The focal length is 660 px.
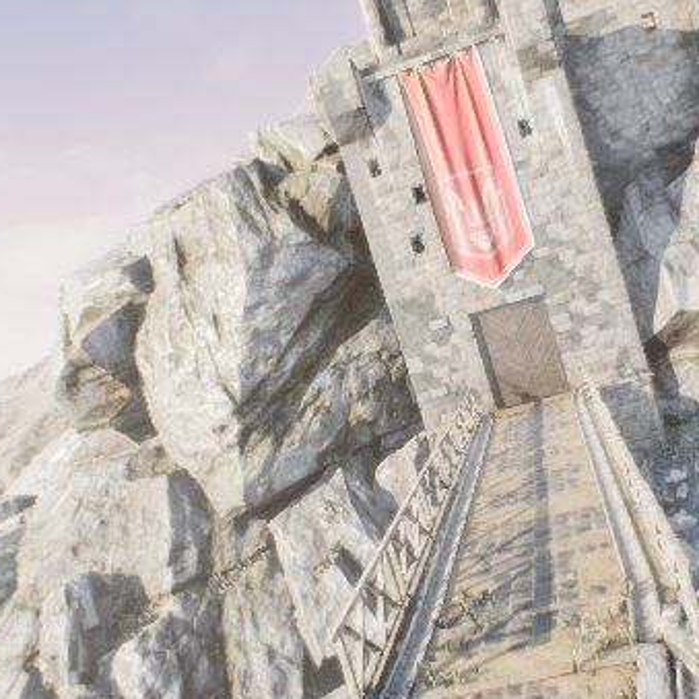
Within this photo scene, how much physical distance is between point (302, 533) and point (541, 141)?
1816 cm

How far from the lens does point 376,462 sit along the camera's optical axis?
28961 mm

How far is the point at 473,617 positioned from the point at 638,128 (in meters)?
23.1

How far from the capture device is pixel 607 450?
15838mm

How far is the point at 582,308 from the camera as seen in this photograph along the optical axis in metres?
24.3

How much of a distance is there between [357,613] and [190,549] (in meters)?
21.3

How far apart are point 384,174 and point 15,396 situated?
198ft

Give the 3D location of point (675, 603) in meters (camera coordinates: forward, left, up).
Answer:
(7.84, -4.11, -3.19)

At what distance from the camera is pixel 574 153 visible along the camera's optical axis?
23.8 m

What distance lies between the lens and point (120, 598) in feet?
94.5

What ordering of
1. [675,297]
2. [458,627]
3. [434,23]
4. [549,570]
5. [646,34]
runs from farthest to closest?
[434,23]
[646,34]
[675,297]
[549,570]
[458,627]

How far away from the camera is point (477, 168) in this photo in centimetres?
2479

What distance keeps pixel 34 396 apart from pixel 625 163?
6170 centimetres

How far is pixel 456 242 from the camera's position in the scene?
25.3 meters

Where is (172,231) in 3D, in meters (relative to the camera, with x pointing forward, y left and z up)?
(32.19, 8.02, 5.51)

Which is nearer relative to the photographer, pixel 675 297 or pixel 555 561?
pixel 555 561

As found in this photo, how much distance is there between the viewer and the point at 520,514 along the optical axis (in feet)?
44.5

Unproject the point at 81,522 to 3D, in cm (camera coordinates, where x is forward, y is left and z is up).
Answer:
(3172, 1178, -778)

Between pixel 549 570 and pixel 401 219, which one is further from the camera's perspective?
pixel 401 219

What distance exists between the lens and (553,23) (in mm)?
23526

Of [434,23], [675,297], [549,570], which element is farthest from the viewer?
[434,23]

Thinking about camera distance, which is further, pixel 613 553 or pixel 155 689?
pixel 155 689

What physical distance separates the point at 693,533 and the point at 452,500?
10250 millimetres
